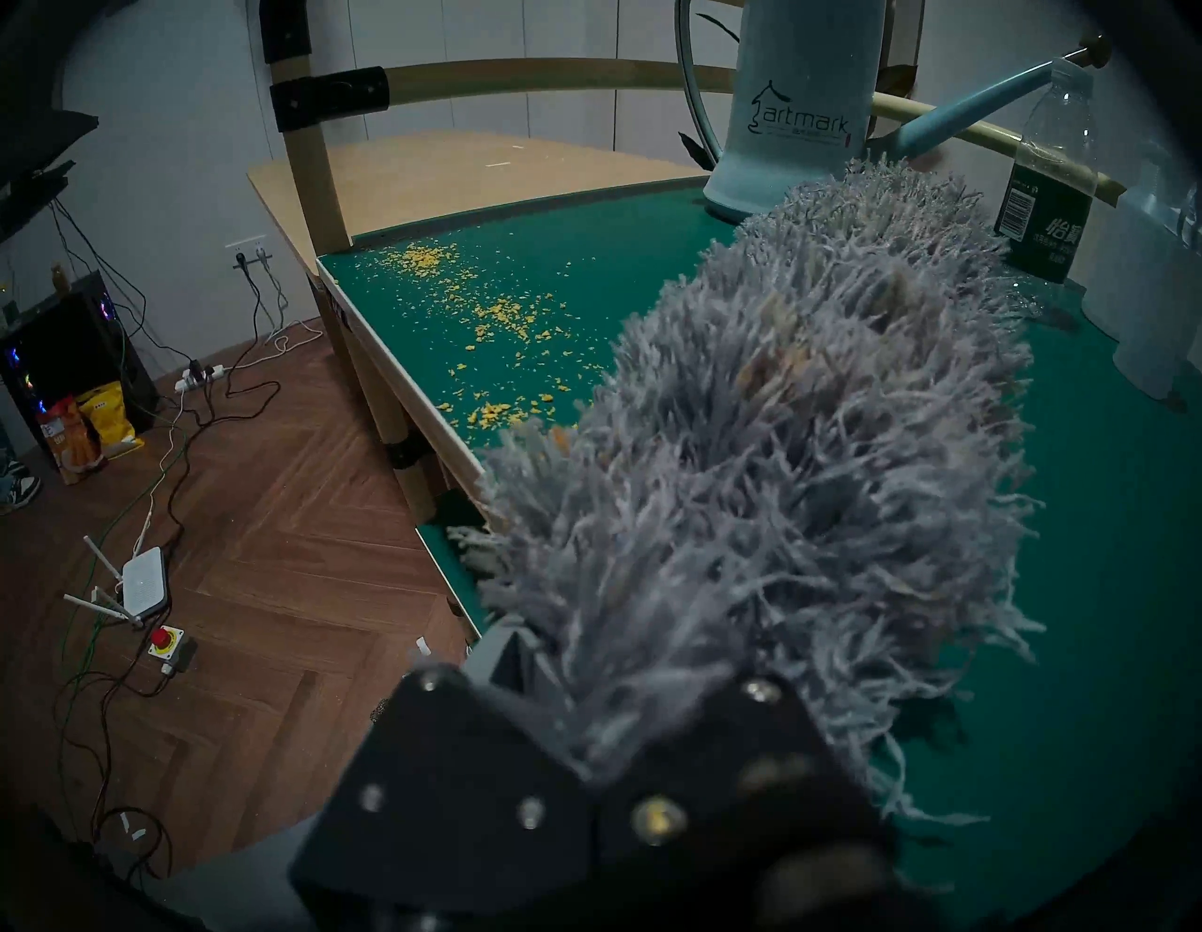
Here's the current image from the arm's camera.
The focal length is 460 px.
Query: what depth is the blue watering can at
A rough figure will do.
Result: About 274mm.
